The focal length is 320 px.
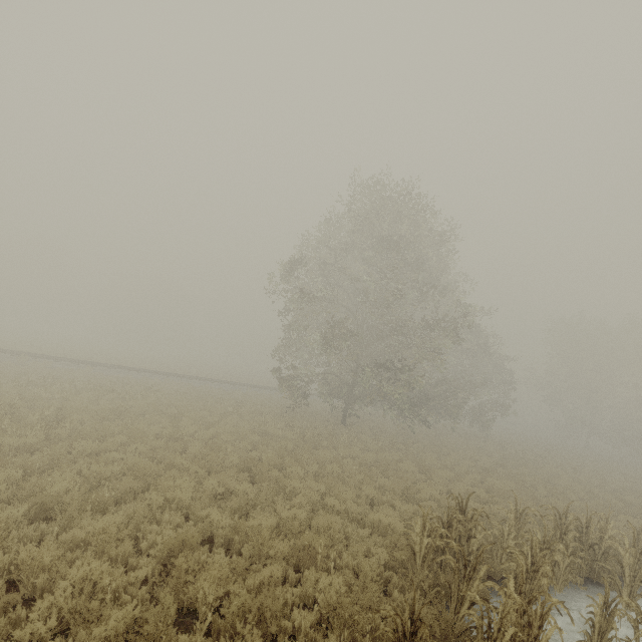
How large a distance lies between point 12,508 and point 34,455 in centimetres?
303

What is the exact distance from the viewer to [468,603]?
218 inches

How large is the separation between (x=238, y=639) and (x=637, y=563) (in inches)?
380

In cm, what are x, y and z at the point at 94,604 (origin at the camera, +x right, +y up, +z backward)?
(-305, -382, -433)

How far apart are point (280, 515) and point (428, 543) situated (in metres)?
3.74

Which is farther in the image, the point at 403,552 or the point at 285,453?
the point at 285,453

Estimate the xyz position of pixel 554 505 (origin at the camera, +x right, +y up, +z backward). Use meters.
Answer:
(9.87, -7.79, -13.58)

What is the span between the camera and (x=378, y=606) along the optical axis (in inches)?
233

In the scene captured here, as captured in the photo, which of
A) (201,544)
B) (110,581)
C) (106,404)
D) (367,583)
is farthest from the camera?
(106,404)

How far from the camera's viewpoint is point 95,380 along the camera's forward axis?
2122cm

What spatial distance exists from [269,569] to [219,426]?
10.7 meters

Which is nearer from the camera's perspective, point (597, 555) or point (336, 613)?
point (336, 613)

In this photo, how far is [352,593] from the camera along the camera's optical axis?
604 centimetres

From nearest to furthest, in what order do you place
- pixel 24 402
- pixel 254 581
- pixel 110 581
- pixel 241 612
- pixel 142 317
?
pixel 241 612 < pixel 110 581 < pixel 254 581 < pixel 24 402 < pixel 142 317

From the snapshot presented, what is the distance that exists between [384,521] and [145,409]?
44.0 feet

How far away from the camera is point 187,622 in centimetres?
504

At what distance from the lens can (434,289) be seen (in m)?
19.4

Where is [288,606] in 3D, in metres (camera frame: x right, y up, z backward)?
(-0.57, -5.02, -5.65)

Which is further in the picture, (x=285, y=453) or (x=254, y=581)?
(x=285, y=453)

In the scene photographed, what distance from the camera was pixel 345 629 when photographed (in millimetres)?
4738

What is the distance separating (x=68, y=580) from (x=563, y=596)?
10687 millimetres
